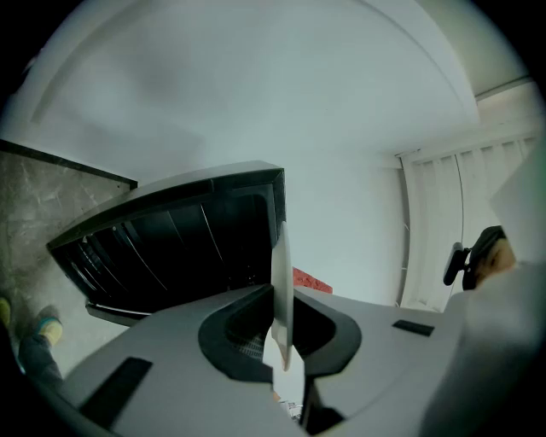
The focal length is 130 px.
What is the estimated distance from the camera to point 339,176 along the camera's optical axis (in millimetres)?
1039

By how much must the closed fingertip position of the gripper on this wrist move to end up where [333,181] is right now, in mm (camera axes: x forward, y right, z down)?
(923, 489, -372)

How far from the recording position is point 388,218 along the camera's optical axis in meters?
1.211

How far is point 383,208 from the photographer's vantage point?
118.4cm

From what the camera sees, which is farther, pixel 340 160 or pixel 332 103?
pixel 340 160

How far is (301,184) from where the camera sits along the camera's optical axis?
3.227ft

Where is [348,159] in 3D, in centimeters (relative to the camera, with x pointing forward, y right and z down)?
(103.2, 67.1, -54.5)

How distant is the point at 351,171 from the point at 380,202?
513mm

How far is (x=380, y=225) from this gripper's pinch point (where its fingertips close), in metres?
1.579

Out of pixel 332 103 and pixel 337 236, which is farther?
pixel 337 236

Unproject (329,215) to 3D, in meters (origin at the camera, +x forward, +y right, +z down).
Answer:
(1.056, 0.465, -0.024)

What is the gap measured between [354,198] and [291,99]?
1.013 meters

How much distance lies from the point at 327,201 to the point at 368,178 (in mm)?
565

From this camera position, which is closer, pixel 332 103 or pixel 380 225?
pixel 332 103

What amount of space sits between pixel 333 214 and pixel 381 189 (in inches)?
28.86

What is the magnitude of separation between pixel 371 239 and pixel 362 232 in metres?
0.175

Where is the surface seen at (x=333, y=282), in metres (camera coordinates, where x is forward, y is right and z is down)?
(1.103, 0.553, 0.614)

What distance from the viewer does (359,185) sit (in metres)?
1.093

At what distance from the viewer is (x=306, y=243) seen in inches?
40.84

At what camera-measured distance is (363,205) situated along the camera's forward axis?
1.122 m

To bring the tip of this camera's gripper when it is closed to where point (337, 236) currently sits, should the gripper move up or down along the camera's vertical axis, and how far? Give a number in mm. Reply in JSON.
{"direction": "down", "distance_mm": 113}

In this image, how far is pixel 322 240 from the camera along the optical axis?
3.478 ft

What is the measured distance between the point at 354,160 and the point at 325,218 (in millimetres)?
645

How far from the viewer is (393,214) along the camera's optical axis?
1.229 m
